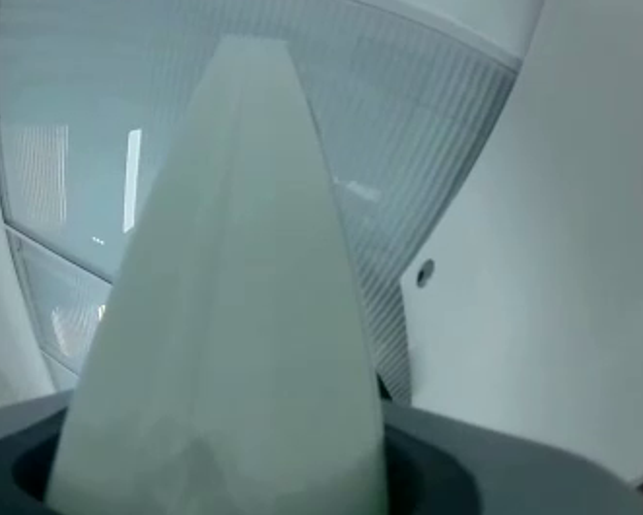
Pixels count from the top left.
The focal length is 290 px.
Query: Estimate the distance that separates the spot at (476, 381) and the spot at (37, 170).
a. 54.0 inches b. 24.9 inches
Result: a.
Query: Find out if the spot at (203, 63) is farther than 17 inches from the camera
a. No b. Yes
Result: b.
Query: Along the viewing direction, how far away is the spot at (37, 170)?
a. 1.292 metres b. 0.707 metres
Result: b.
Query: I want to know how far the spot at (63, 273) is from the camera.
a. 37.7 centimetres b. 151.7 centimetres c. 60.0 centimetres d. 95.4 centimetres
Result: d.
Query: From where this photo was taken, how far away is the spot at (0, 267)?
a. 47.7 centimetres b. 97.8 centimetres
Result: b.
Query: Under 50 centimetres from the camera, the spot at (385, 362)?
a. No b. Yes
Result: a.
